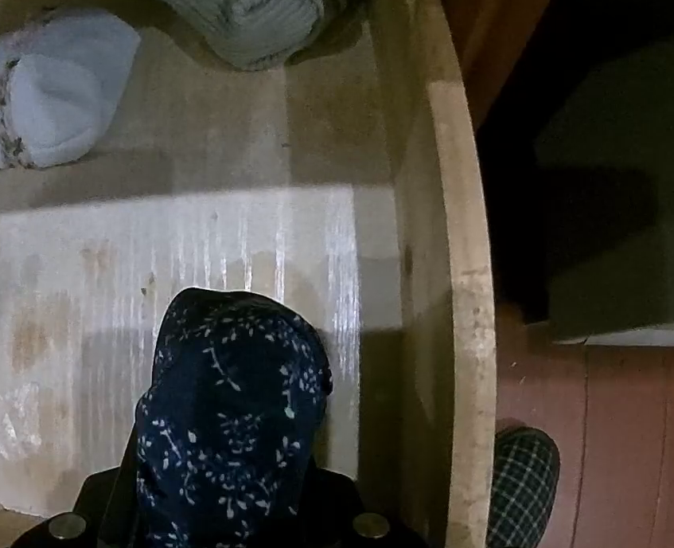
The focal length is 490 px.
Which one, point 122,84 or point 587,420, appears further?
point 587,420

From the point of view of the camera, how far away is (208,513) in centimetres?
7.8

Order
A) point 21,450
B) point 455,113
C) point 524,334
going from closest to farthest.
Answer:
point 455,113
point 21,450
point 524,334

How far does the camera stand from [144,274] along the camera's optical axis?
0.170m

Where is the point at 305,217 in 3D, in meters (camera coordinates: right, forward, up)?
(-0.011, 0.175, 0.020)

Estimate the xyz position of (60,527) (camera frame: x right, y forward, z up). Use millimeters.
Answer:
(-47, 69, -46)

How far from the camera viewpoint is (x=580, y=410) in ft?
1.450

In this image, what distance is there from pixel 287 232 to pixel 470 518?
113mm

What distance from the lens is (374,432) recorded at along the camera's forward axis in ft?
0.539

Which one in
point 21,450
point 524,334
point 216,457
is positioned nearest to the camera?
point 216,457

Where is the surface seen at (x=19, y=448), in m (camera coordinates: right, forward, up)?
(-0.125, 0.157, -0.070)

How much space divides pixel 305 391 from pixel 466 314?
0.041 meters

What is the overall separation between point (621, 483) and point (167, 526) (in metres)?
0.547

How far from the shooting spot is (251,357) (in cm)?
8.9

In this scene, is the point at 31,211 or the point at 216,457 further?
the point at 31,211

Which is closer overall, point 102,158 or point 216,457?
point 216,457

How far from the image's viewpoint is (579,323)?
28.7 cm

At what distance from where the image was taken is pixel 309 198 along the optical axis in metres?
0.176

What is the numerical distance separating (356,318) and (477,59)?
4.01 inches

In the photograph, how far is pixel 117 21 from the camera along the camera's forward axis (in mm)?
184

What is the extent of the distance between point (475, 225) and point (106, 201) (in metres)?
0.138

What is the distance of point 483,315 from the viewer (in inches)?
4.27
